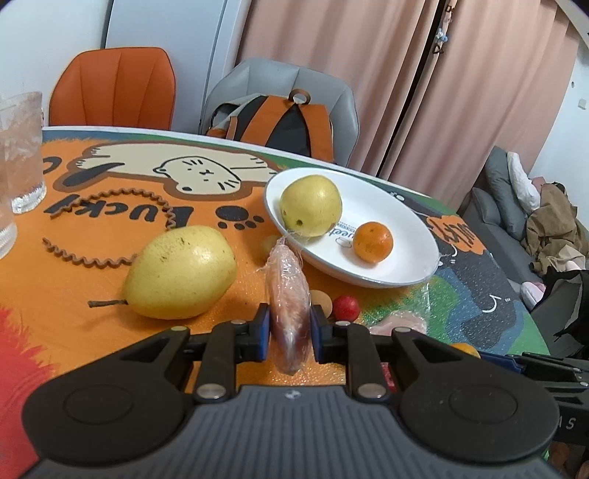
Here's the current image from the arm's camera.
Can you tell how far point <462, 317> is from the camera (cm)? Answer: Looks like 26.5 centimetres.
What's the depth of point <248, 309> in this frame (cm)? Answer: 20.7 centimetres or so.
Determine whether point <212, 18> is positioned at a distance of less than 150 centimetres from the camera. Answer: Yes
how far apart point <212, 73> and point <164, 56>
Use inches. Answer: About 8.0 inches.
